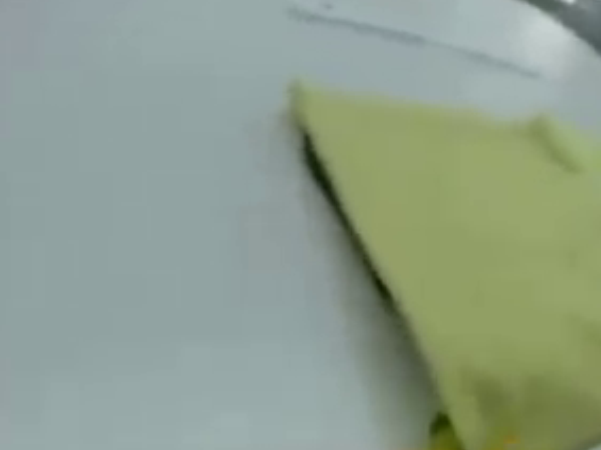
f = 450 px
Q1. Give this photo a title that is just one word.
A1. Cloth

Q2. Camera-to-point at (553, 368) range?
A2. Maybe 13.4 centimetres.

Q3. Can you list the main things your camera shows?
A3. Yellow-green cloth, pale tabletop

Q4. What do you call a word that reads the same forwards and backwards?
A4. A palindrome

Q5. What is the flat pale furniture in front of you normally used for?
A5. It is used for putting things on while working or eating.

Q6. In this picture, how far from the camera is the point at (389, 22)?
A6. Roughly 42.3 centimetres.

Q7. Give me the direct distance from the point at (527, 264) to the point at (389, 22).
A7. Approximately 33.5 centimetres.

